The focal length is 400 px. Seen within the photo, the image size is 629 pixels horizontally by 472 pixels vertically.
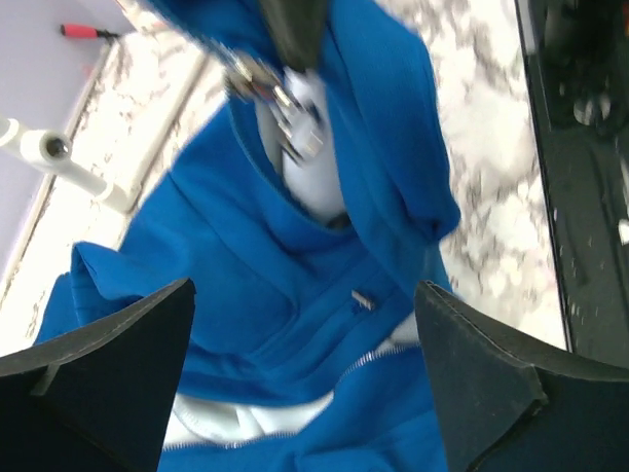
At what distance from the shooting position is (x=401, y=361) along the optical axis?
308mm

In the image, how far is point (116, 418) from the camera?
0.094 metres

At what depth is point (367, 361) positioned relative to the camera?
29.7cm

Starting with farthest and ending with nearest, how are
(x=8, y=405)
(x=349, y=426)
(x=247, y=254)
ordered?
(x=247, y=254) → (x=349, y=426) → (x=8, y=405)

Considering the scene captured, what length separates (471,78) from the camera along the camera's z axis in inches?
18.08

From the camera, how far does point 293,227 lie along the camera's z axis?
0.314 m

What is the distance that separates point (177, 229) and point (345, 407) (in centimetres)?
19.0

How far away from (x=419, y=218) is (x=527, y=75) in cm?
36.4

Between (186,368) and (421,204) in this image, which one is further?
(186,368)

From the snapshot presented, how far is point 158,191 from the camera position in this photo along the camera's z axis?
0.352 meters

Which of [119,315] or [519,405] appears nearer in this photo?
[519,405]

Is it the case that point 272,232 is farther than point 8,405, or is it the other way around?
point 272,232

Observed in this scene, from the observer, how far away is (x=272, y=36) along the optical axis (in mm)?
113

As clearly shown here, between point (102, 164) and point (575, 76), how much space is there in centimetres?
65.3

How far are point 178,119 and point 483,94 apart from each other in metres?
0.434

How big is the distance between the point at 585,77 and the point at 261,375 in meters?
0.427

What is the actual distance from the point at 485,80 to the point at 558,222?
0.190m

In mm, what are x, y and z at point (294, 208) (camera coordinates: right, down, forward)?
(-15, -20, 298)

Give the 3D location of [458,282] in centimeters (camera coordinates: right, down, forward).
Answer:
(13.3, 4.3, 36.8)

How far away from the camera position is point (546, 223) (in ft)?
1.187

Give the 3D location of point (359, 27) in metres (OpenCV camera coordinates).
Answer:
(0.014, -0.066, 0.128)

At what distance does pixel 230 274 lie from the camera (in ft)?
1.033

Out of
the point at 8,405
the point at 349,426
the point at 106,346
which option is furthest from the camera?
the point at 349,426
